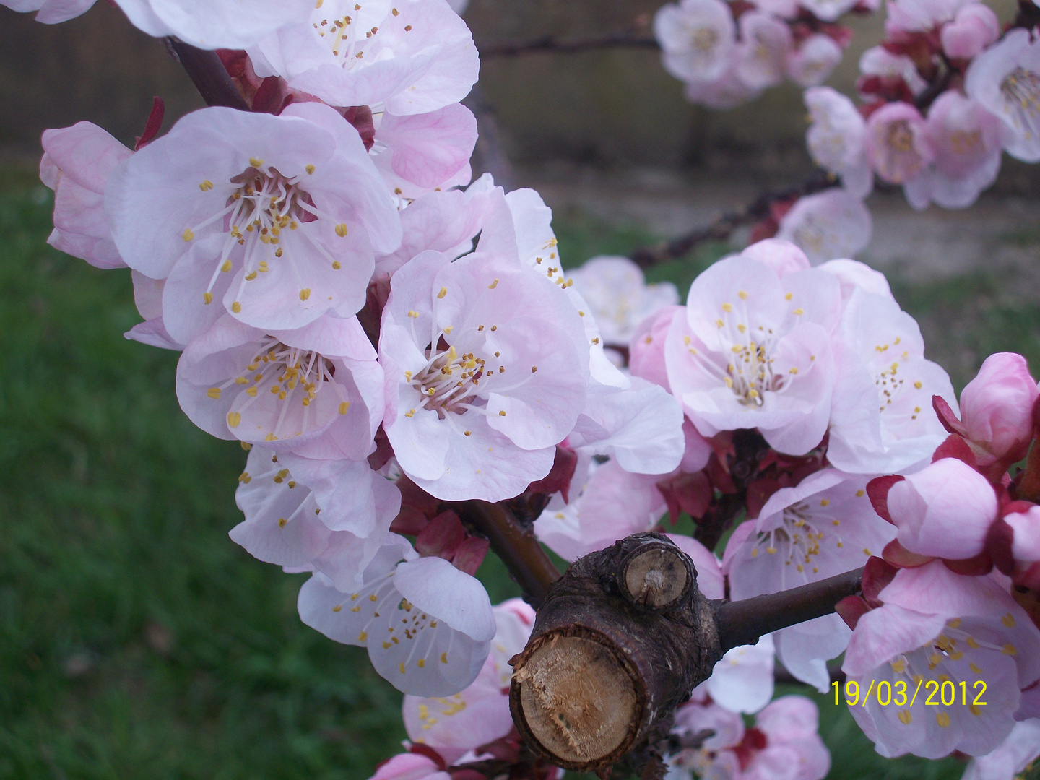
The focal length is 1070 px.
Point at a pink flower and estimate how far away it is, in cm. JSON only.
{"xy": [253, 217], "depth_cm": 11.3}
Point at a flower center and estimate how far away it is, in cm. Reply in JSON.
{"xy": [262, 224], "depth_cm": 11.5}
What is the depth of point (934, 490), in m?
0.106
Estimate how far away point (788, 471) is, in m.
0.144
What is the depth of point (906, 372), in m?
0.147
